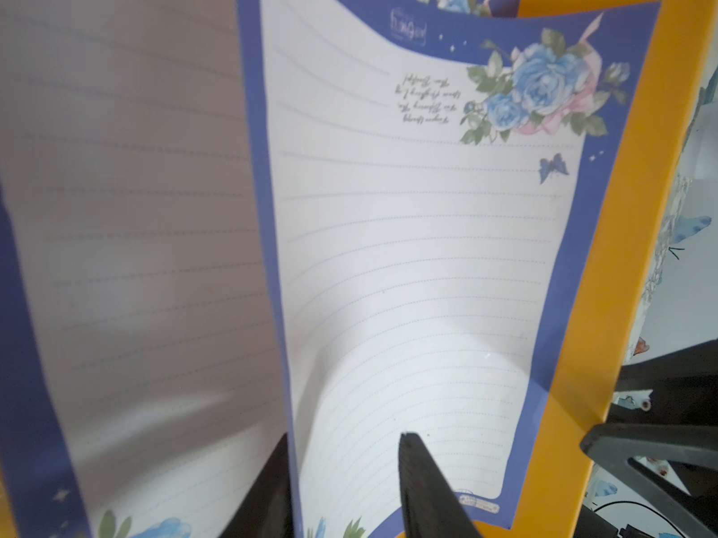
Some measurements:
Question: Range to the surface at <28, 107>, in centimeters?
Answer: Roughly 5.2 cm

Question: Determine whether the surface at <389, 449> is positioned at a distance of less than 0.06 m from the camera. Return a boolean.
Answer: False

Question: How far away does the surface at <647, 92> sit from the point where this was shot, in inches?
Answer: Roughly 3.8 in

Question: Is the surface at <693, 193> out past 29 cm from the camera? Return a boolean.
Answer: True

